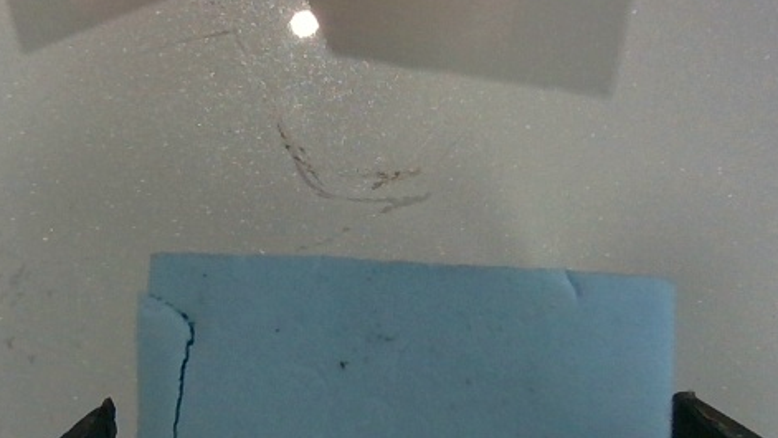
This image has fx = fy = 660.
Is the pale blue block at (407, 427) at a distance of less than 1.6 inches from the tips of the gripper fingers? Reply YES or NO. YES.
